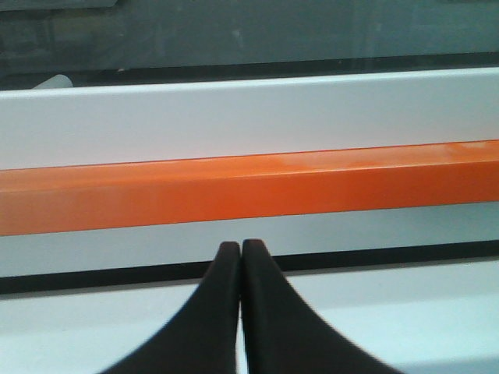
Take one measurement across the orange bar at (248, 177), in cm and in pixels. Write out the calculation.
Real size ≈ 2.9 cm
Opposite edges: (247, 156), (251, 216)
Apparent size = √((251 - 247)² + (216 - 156)²) = 60 px
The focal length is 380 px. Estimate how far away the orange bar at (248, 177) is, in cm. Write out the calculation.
Depth = focal length × real size / apparent size = 380 × 2.9 / 60 = 18.4 cm
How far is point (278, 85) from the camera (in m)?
0.177
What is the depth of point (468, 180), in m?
0.183
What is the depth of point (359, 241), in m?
0.214
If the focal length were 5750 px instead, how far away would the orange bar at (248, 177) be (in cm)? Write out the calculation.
Depth = focal length × real size / apparent size = 5750 × 2.9 / 60 = 277.9 cm
